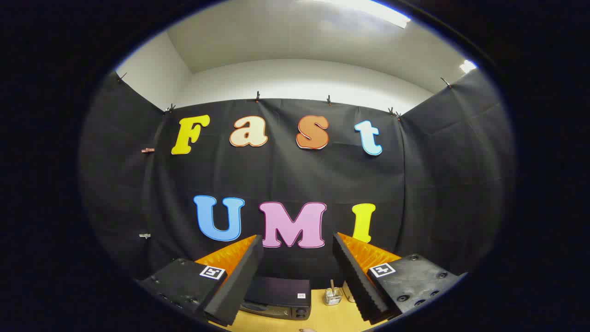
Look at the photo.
### How far does the camera sit from the surface at 227,81? A rough figure will do. Answer in a sentence.
That's 163 cm.

### From the camera, how far is the surface at 344,152? A rough figure will do. Tell me briefly.
Estimated at 90 cm.

### Could you work out the distance between the surface at 262,175 and the surface at 385,121? A rough figure will do. Answer in a sentence.
That's roughly 105 cm.

### In this image, is the surface at 292,238 over 200 cm away from the camera?
Nope

### Judging by depth only, is the surface at 332,215 nearer to the viewer than the surface at 194,79?
Yep

